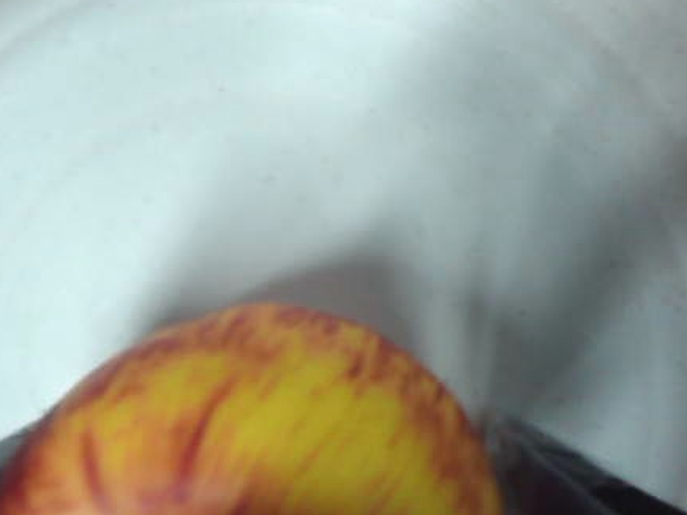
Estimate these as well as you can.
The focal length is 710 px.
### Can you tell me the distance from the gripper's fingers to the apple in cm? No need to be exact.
Approximately 6 centimetres

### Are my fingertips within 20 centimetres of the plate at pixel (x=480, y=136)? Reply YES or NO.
YES

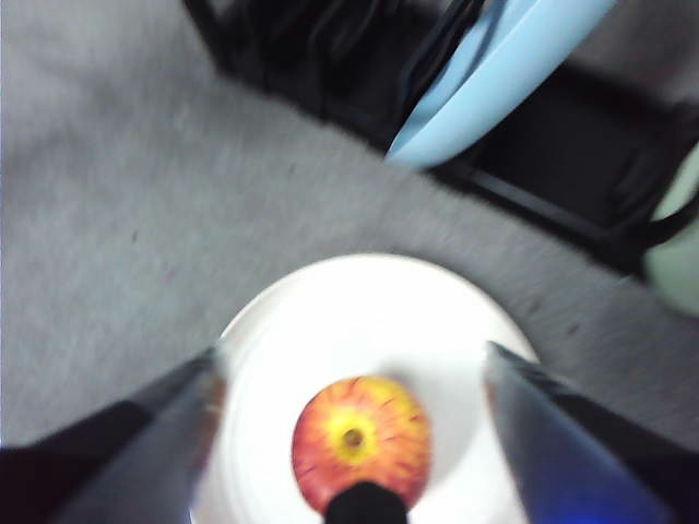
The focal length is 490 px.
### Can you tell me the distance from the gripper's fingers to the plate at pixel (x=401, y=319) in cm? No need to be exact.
Approximately 17 centimetres

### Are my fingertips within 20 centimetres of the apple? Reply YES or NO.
YES

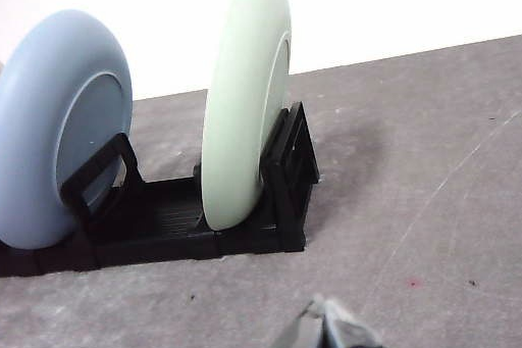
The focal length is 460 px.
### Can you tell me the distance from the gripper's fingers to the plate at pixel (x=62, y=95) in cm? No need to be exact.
Approximately 28 centimetres

